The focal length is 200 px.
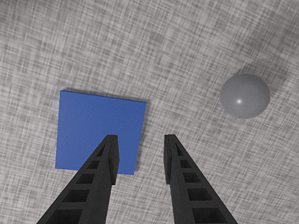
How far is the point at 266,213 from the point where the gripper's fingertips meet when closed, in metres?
0.25

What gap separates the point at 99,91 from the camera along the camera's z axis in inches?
7.51

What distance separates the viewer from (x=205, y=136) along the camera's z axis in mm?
218

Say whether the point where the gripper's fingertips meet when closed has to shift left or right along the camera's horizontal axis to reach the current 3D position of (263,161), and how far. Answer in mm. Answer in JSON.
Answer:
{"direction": "right", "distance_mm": 137}

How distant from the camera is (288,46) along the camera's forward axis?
0.20 m

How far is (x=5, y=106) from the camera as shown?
184mm

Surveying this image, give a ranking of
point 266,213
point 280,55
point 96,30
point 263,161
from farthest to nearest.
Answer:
point 266,213 → point 263,161 → point 280,55 → point 96,30

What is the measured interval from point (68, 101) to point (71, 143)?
0.04 meters

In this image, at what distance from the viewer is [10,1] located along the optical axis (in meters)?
0.16

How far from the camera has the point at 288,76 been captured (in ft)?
0.69

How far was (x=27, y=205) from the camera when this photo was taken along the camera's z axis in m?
0.21

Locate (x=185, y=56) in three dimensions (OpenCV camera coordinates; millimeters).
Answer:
(34, -53, 192)

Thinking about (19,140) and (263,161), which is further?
(263,161)

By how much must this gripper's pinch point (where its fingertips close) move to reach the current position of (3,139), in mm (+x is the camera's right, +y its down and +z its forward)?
(-134, 8, 93)

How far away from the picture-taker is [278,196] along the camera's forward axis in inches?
9.98

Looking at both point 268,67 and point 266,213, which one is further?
point 266,213

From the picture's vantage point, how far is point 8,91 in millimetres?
181

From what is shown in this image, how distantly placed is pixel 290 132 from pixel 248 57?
0.10 metres

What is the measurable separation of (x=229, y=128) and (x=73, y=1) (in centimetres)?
19.3

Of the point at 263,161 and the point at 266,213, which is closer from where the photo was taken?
the point at 263,161

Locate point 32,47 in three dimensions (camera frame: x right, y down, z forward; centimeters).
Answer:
(-10.1, -5.6, 17.3)

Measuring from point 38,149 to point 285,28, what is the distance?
270 mm

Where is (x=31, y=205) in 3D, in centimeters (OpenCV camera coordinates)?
(-12.5, 10.0, 21.4)

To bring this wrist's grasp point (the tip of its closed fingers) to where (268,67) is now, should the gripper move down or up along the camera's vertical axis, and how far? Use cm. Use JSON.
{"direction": "up", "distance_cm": 6.2}

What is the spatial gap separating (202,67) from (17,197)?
23.2 cm

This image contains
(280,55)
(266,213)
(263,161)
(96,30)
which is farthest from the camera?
(266,213)
